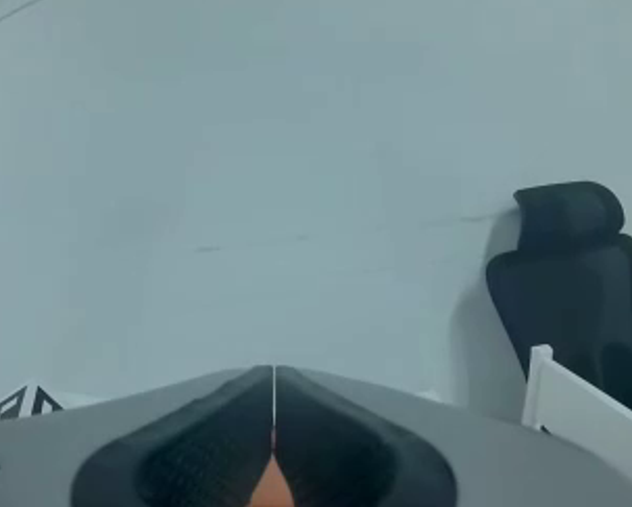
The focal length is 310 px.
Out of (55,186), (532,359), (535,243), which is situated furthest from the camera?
(55,186)

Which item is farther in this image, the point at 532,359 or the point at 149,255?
the point at 149,255

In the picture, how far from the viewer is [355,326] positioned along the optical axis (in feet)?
2.75

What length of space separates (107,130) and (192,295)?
559 millimetres

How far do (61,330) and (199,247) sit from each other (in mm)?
560

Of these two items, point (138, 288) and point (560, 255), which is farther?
point (138, 288)

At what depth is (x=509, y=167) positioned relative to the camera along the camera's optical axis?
32.20 inches

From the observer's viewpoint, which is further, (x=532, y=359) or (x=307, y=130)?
(x=307, y=130)

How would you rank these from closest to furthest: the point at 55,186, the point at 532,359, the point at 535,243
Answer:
1. the point at 532,359
2. the point at 535,243
3. the point at 55,186

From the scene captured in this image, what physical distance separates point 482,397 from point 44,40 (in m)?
1.89

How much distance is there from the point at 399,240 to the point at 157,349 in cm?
73.6

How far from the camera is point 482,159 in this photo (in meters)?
0.81

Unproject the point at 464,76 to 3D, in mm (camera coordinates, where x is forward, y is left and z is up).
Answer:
(791, -444, 500)

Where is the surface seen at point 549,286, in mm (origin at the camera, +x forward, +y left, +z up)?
(701, -577, -96)

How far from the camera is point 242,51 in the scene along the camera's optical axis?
0.77 metres

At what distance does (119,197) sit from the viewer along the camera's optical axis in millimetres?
791

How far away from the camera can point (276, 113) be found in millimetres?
786

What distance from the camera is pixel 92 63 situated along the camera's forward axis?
749 mm

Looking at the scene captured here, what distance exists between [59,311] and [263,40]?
1.05 meters

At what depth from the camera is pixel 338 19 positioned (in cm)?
76.6

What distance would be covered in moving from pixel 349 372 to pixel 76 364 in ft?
2.76

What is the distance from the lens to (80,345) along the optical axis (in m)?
0.82

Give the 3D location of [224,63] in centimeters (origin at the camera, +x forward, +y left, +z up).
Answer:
(76.8, 25.6, 53.7)
